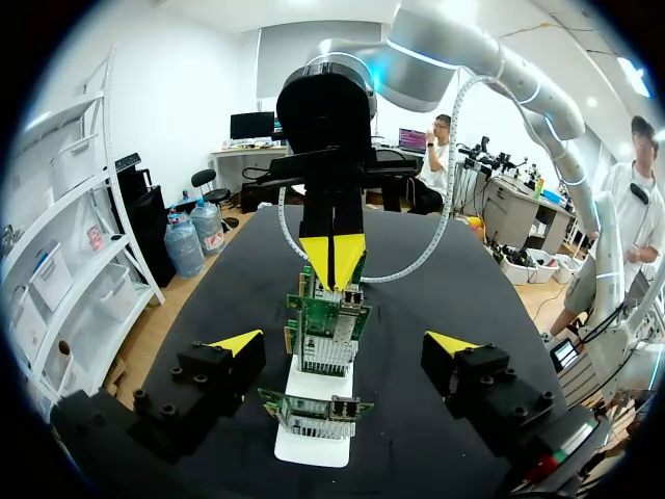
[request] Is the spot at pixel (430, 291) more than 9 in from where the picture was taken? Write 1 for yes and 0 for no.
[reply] 1
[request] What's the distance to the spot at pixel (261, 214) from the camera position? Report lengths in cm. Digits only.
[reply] 61.9
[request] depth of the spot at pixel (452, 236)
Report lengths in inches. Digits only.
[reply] 22.6
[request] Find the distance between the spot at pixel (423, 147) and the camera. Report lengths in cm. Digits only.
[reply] 231.2
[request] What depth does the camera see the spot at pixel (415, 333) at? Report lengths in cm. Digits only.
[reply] 31.1
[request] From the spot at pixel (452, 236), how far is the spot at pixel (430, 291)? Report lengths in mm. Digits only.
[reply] 267
